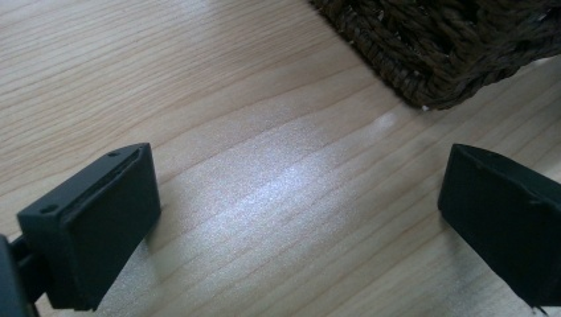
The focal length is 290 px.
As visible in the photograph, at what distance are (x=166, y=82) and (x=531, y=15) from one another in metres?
0.118

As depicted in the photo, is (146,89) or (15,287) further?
(146,89)

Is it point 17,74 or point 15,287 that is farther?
point 17,74

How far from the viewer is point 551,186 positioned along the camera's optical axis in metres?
0.061

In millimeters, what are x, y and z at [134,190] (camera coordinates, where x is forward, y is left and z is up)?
(72, 37, -8)

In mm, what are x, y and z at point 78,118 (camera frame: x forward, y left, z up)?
(110, 78, 16)

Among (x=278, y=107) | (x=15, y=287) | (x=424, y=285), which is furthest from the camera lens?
(x=278, y=107)

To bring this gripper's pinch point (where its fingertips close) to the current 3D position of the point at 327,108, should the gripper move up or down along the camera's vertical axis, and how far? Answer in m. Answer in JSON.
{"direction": "up", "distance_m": 0.021}

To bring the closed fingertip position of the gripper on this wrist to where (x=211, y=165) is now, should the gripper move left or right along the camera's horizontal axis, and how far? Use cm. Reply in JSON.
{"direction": "left", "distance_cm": 3.5}

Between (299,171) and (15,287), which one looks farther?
(299,171)

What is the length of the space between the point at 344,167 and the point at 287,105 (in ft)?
0.108

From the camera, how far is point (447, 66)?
0.086 metres

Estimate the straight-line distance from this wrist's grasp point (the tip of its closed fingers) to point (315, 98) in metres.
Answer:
0.026

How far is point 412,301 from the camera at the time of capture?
0.086 meters

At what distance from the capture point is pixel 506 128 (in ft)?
0.356

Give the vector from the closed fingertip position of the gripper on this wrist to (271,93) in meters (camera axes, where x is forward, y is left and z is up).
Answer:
(0.003, 0.013, 0.028)

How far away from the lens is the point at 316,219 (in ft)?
0.313

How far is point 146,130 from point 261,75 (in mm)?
50

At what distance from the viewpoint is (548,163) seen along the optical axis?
10.3cm

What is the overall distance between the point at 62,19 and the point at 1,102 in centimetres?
4.6

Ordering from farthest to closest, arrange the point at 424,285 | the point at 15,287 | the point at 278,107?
1. the point at 278,107
2. the point at 424,285
3. the point at 15,287

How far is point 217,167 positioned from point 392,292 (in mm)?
70

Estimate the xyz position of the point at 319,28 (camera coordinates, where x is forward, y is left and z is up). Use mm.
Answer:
(128, -17, 58)

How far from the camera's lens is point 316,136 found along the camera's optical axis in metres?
0.107

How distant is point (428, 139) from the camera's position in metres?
0.107

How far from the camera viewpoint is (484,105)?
4.42 inches

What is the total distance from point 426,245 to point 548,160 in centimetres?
5.8
